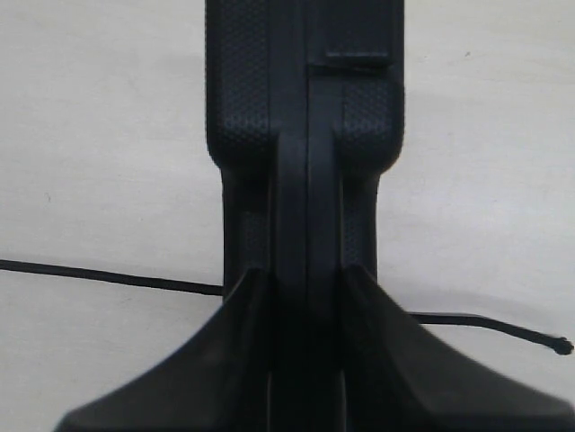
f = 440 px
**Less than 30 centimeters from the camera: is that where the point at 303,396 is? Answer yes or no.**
Yes

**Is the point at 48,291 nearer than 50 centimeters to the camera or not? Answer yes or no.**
Yes

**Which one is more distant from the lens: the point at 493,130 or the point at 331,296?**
The point at 493,130

